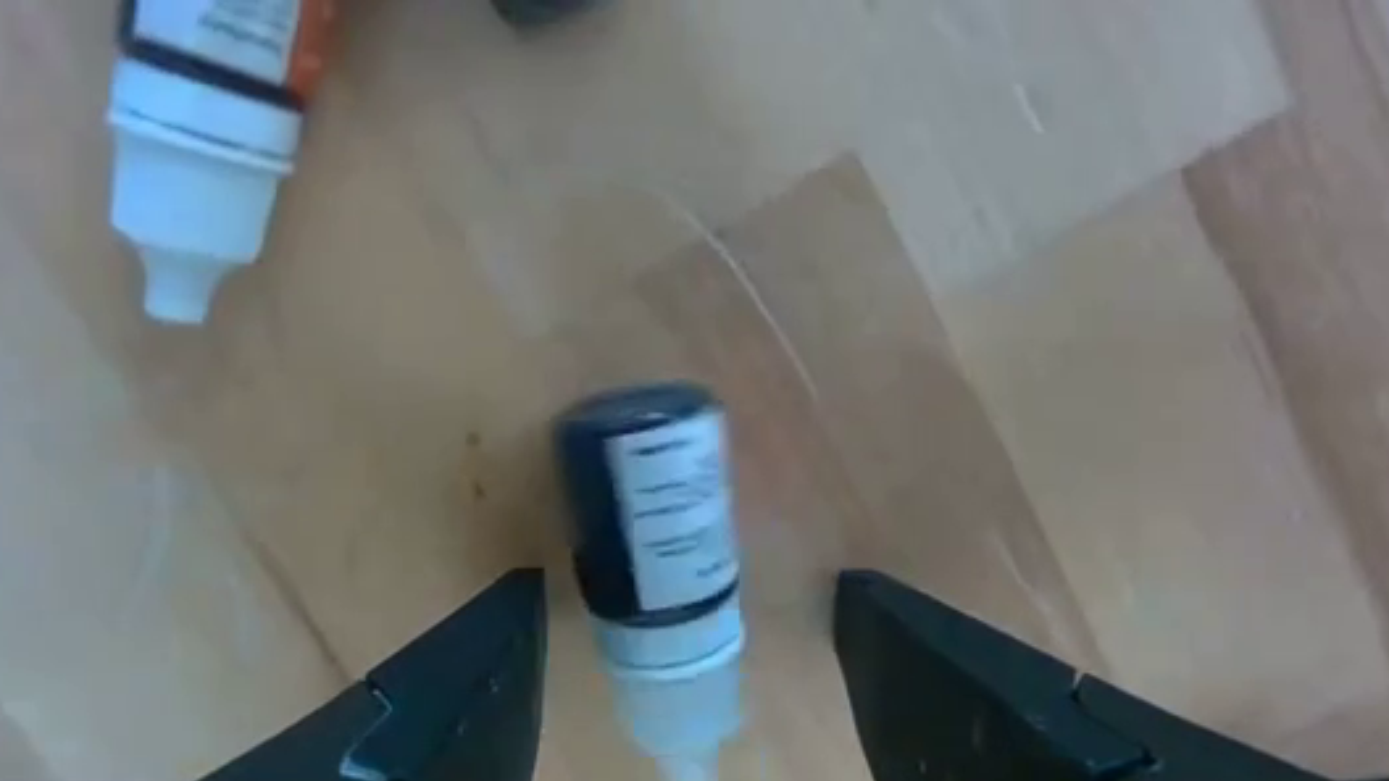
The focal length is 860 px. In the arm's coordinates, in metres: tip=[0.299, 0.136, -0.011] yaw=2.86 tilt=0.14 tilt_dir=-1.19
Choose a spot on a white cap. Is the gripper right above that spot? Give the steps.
White cap: at (680, 700)
Spot straight below the gripper: (713, 620)
Gap right in the picture ≈ -0.004 m
Gap up in the picture ≈ -0.005 m
Picture right, in the arm's axes = (cos(yaw), sin(yaw)) = (cos(2.86), sin(2.86)) = (-0.961, 0.278)
Picture up, in the arm's axes = (-sin(yaw), cos(yaw)) = (-0.278, -0.961)
Move = gap right · picture right + gap up · picture up = -0.004 · (-0.961, 0.278) + (-0.005) · (-0.278, -0.961) = (0.005, 0.004) m
Goal = tip + move = (0.299, 0.136) + (0.005, 0.004) = (0.304, 0.140) m
Distance to move = √(0.005² + 0.004²) = 0.006 m
Lined up (within 0.02 m)? 0.006 < 0.02, so yes
